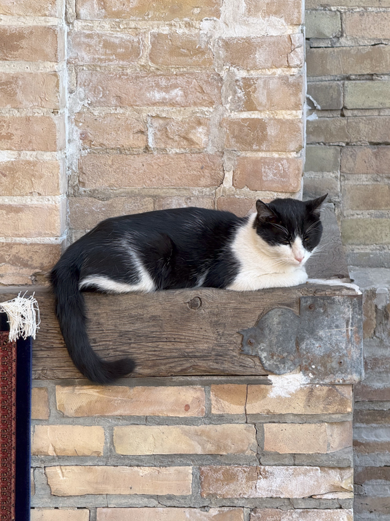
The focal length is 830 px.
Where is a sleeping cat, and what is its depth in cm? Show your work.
Location: (181, 261)
Opposite edges: (57, 299), (319, 219)
Apparent size = √((319 - 57)² + (299 - 219)²) = 274 px
Physical size ≈ 44.5 cm
Distance = focal length · physical size / apparent size = 830 · 44.5 / 274 = 134.8 cm
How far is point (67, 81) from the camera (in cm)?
143.6
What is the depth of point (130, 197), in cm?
146.7
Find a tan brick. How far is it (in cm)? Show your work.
Location: (273, 481)
Opposite edges: (201, 481), (352, 480)
Apparent size = √((352 - 201)² + (481 - 480)²) = 151 px
Physical size ≈ 25.1 cm
Distance = focal length · physical size / apparent size = 830 · 25.1 / 151 = 138.0 cm
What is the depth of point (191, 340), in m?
1.32
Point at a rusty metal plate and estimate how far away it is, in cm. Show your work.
Location: (311, 339)
Opposite edges: (243, 340), (361, 339)
Apparent size = √((361 - 243)² + (340 - 339)²) = 118 px
Physical size ≈ 18.9 cm
Distance = focal length · physical size / apparent size = 830 · 18.9 / 118 = 132.9 cm
